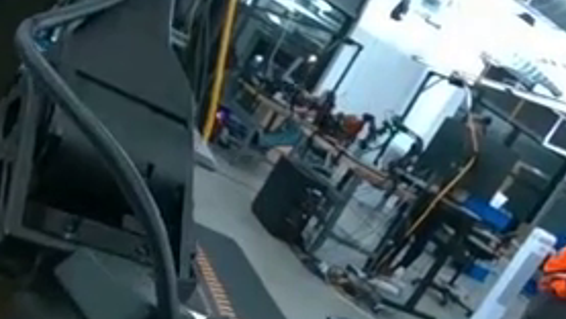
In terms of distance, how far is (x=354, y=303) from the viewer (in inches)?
174.14

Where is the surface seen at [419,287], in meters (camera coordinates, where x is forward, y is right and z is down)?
(4.515, 0.920, 0.874)

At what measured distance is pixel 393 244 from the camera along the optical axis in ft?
14.86

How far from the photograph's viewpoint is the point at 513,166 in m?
4.58

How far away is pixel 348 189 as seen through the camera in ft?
15.28

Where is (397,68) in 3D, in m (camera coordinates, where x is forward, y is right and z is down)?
(5.071, 0.831, -0.658)

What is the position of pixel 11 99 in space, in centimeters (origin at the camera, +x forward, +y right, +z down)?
(24.6, -10.3, -2.3)

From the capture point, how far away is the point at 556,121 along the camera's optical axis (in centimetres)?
476.1

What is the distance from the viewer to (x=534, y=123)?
4791mm

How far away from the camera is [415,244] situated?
14.935 ft

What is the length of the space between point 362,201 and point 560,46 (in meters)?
1.73

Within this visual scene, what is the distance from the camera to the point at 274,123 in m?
5.12

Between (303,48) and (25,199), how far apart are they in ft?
16.15

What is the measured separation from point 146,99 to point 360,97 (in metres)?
4.92

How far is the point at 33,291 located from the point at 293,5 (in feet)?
16.33

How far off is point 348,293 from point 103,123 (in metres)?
4.37

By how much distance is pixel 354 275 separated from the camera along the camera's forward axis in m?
4.48

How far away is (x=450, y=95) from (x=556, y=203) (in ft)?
3.46
